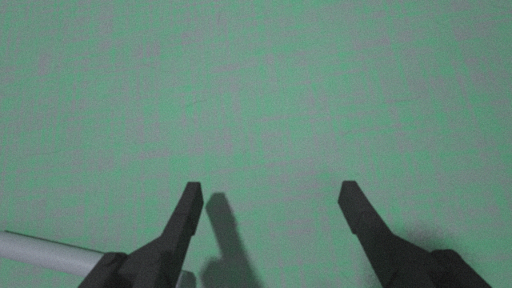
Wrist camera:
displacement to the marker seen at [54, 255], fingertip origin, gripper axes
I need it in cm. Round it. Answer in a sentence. Go 12 cm to the left, 3 cm down and 1 cm back.
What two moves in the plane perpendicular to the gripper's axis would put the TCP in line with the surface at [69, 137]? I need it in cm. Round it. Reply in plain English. 13 cm to the left and 1 cm up in the gripper's own frame.
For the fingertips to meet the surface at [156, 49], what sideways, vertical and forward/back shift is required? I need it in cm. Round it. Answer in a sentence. That's 8 cm to the left, 6 cm up and 8 cm forward.
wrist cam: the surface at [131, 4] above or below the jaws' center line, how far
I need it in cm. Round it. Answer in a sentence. The surface at [131, 4] is 9 cm up.
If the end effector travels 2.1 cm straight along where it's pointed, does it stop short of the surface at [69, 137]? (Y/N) Y
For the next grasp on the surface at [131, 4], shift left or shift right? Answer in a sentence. I'm going with left.
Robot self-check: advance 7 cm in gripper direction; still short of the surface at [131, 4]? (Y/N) Y
